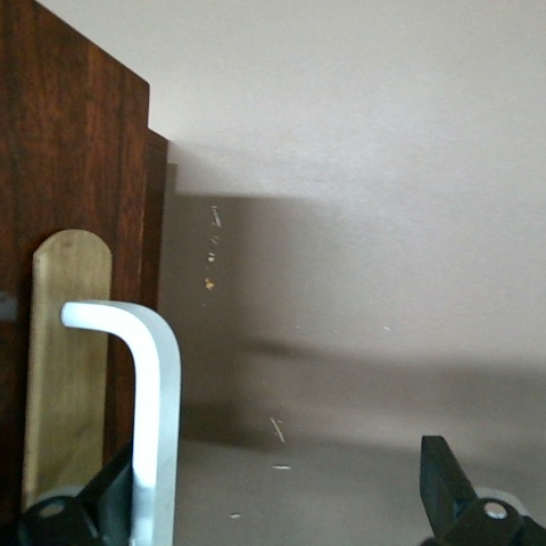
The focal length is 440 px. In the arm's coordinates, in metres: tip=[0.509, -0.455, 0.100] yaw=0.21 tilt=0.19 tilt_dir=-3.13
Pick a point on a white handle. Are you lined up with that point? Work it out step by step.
White handle: pixel (156, 421)
Spot straight below the gripper: (337, 368)
Offset right in the image ≈ -0.026 m
Offset up in the image ≈ 0.025 m (as if seen from straight overhead; perspective puts the point's pixel below the landing spot)
Image right, in the arm's axes = (cos(yaw), sin(yaw)) = (cos(0.21), sin(0.21)) = (0.978, 0.208)
Image up, in the arm's axes = (-sin(yaw), cos(yaw)) = (-0.208, 0.978)
Move = offset right * image right + offset up * image up = -0.026 * (0.978, 0.208) + 0.025 * (-0.208, 0.978) = (-0.031, 0.019) m
Goal = tip + move = (0.509, -0.455) + (-0.031, 0.019) = (0.478, -0.436) m
Distance to move = sqrt((-0.031)^2 + 0.019^2) = 0.036 m
Lined up (within 0.02 m)? 0.036 >= 0.02, so no
